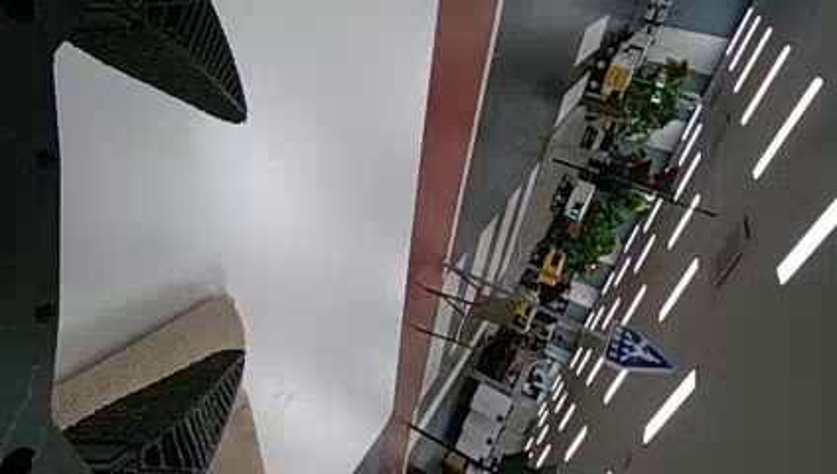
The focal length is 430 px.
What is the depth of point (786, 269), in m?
3.659
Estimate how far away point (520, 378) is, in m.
8.635
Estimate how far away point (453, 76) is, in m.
2.716
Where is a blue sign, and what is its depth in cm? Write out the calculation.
Location: (632, 356)
Opposite edges: (608, 344), (669, 359)
Apparent size = sqrt((669 - 608)**2 + (359 - 344)**2) = 63 px
True size ~ 45.6 cm
Depth = focal length * true size / apparent size = 430 * 45.6 / 63 = 311.2 cm
